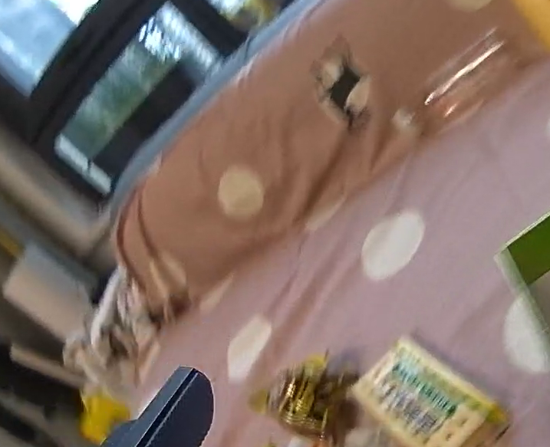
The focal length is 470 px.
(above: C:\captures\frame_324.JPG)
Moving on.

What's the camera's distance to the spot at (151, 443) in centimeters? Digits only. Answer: 8.4
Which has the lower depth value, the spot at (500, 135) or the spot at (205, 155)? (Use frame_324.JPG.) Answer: spot at (500, 135)
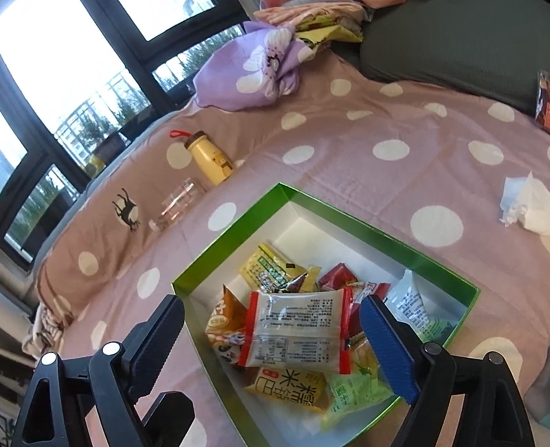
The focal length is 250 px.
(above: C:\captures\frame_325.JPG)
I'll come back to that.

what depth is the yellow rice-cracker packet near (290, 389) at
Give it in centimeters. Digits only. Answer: 18.1
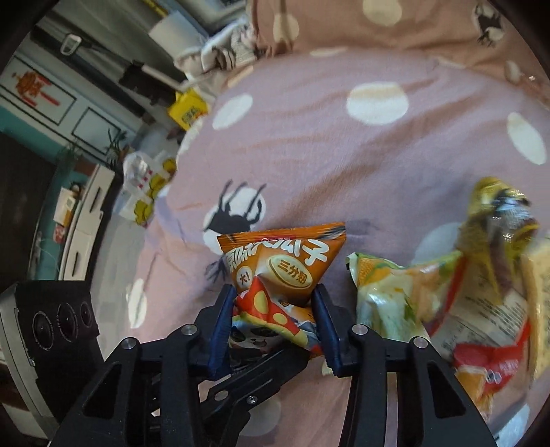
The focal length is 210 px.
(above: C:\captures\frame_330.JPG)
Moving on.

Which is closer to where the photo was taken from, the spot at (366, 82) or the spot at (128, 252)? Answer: spot at (366, 82)
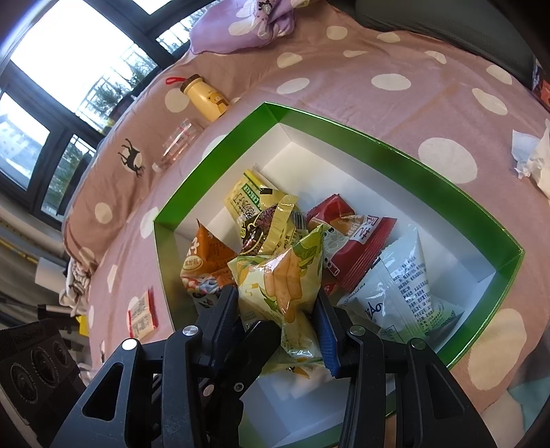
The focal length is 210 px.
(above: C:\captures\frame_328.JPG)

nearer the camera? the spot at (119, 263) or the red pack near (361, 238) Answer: red pack near (361, 238)
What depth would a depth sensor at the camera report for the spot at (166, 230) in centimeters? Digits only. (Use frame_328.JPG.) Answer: 24.1
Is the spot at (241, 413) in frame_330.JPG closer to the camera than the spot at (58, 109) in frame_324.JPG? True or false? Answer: true
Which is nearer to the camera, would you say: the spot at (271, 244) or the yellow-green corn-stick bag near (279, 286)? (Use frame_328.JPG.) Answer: yellow-green corn-stick bag near (279, 286)
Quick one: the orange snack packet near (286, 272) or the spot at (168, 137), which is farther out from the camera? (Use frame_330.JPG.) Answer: spot at (168, 137)
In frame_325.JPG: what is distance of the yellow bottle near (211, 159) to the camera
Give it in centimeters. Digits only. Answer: 56.0
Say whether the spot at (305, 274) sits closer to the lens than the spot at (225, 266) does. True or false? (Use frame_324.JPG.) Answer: true
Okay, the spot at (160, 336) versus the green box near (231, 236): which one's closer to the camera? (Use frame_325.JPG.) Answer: spot at (160, 336)
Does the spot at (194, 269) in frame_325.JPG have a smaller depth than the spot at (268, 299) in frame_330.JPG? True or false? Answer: false
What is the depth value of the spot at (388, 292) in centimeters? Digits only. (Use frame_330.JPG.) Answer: 9.4
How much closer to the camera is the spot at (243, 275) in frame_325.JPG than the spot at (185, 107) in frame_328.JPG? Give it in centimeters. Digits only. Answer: 11.1
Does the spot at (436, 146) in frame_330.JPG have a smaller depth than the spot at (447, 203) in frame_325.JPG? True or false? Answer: true
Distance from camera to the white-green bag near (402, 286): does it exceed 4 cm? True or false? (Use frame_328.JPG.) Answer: true
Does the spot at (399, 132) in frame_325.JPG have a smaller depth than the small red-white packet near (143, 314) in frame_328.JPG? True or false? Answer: false
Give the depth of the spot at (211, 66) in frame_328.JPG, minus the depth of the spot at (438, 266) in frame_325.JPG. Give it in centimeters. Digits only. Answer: 23.0
